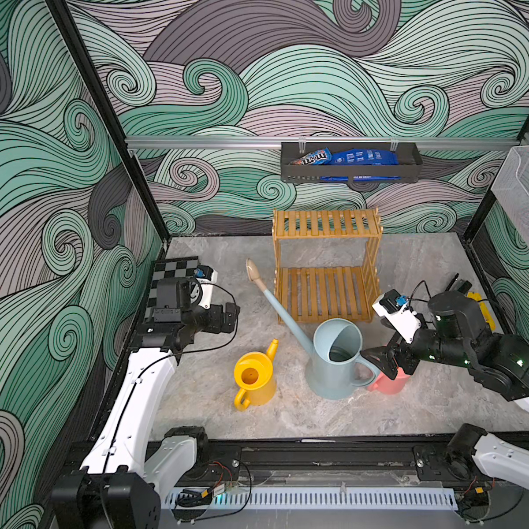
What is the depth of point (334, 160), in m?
0.947
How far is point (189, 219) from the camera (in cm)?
123.1
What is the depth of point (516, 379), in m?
0.429
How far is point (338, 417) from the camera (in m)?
0.818
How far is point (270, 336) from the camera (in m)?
0.971
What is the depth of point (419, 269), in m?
1.141
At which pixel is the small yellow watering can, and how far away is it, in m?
(255, 381), 0.759 m
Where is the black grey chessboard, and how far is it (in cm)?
(184, 268), 108.8 cm
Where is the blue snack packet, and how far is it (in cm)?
(388, 157), 94.0 cm
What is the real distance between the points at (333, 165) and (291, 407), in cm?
68.6
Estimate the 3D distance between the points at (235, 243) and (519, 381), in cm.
98.6
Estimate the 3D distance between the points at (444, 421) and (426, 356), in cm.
38.3
